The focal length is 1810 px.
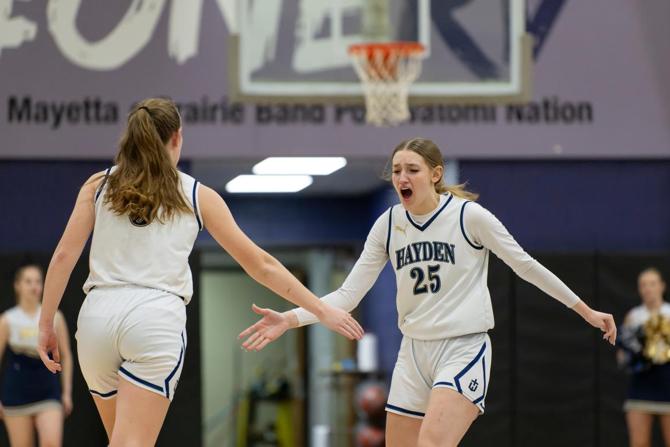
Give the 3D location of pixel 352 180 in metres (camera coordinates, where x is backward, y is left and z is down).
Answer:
(-24.52, -0.23, -0.58)

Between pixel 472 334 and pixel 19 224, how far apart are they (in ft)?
39.7

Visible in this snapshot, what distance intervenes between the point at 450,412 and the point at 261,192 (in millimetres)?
18131

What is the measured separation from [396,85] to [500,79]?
1168 mm

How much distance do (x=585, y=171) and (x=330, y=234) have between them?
6.92 meters

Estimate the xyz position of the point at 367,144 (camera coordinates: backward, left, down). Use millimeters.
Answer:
(-21141, -378, -923)

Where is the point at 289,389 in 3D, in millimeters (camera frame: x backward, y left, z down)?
(-26279, 656, 2400)

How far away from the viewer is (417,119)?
2120 centimetres

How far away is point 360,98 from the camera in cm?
1970

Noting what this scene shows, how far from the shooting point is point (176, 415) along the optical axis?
65.3ft

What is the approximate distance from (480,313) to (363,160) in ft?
40.0

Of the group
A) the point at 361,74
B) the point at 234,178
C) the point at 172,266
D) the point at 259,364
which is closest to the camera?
the point at 172,266

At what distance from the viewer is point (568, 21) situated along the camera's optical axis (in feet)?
70.7

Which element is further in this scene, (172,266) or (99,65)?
(99,65)

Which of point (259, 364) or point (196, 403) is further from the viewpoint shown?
point (259, 364)

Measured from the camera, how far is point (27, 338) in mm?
16763

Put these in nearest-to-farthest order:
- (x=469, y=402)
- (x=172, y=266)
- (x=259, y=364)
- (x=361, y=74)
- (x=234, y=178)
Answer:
(x=172, y=266), (x=469, y=402), (x=361, y=74), (x=234, y=178), (x=259, y=364)

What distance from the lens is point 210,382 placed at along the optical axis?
2878 centimetres

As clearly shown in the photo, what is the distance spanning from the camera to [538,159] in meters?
21.6

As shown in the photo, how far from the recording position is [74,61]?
20.5 metres

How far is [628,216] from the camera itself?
2174 cm

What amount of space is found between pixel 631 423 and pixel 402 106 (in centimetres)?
424

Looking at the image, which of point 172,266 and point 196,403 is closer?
point 172,266
